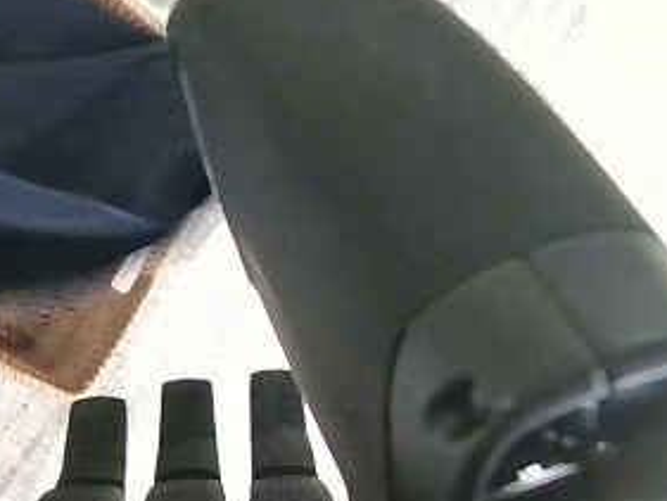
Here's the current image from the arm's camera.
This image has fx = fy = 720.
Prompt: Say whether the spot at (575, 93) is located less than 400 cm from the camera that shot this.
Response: Yes.

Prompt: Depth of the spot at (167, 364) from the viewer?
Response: 109 cm.

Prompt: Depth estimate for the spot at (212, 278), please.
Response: 110 cm.

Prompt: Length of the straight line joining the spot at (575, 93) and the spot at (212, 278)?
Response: 105 cm.

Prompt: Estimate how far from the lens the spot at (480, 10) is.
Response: 142 cm.

